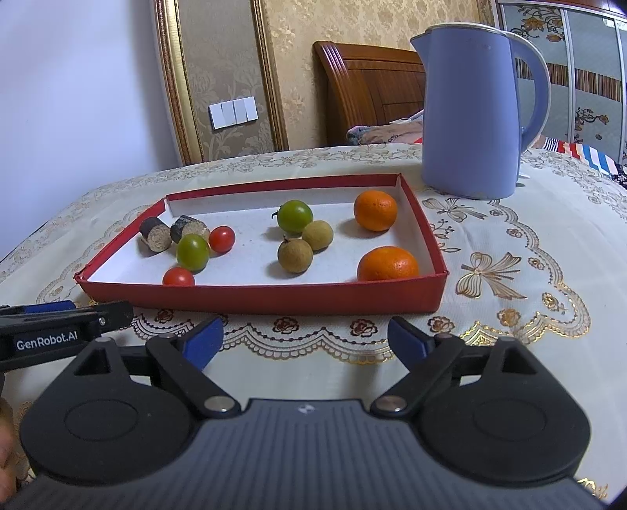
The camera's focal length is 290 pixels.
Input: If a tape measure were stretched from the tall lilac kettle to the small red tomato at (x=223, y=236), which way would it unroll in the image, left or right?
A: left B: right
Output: A
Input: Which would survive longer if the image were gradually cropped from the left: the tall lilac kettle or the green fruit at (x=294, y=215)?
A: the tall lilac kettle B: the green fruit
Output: A
